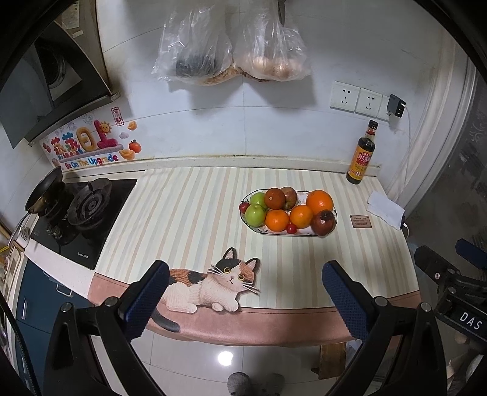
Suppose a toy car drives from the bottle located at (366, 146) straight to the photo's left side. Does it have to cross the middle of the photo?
yes
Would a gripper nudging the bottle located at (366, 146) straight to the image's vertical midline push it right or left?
left
